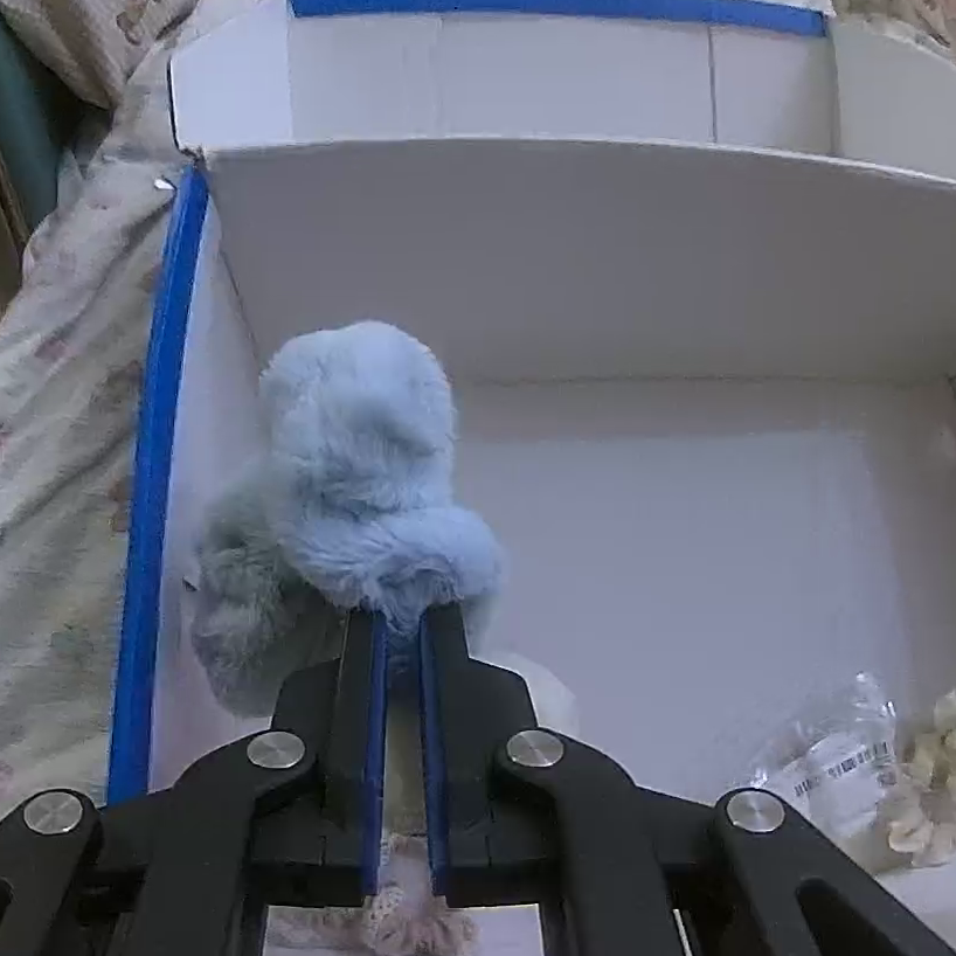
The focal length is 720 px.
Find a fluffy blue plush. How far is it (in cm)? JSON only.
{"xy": [346, 506], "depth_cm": 11.2}
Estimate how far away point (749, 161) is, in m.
0.185
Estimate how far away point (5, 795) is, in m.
0.218
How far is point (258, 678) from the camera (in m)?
0.124
